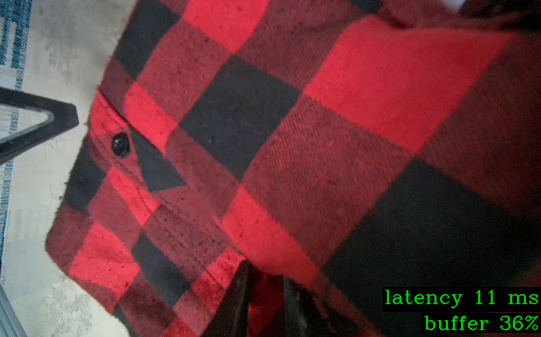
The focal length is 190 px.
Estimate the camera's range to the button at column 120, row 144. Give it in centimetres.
The camera is 11.1 centimetres from the button at column 120, row 144.

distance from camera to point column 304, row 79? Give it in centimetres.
The depth is 7.5 centimetres.

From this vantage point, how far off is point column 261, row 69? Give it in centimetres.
Maybe 8.1 centimetres.

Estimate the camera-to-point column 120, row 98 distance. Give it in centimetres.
Roughly 10.9 centimetres from the viewpoint.

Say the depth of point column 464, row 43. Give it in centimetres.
Estimated at 6.0 centimetres.

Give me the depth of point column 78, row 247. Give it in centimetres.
Maybe 13.1 centimetres.

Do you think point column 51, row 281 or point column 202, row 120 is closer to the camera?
Point column 202, row 120 is in front.

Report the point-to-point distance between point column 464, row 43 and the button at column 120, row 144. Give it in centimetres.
roughly 15.8 centimetres

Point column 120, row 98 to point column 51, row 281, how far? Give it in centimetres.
My estimate is 27.7 centimetres.

